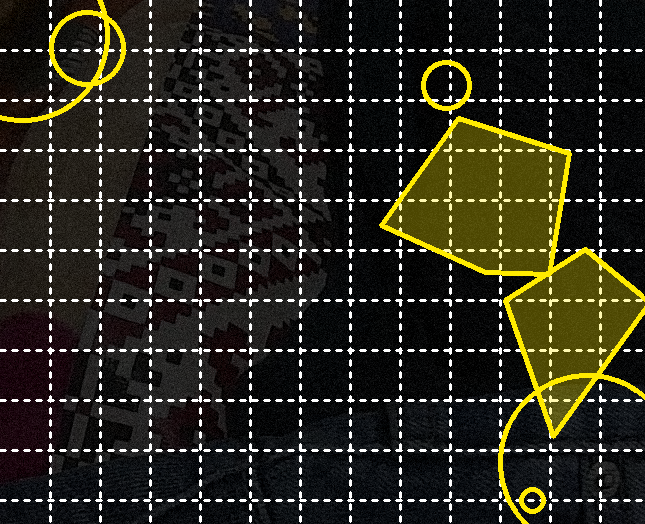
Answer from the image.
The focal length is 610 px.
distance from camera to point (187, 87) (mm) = 211
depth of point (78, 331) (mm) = 128
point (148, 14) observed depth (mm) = 267
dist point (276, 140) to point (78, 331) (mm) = 113
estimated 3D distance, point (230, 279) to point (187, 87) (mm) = 94
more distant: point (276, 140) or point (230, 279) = point (276, 140)
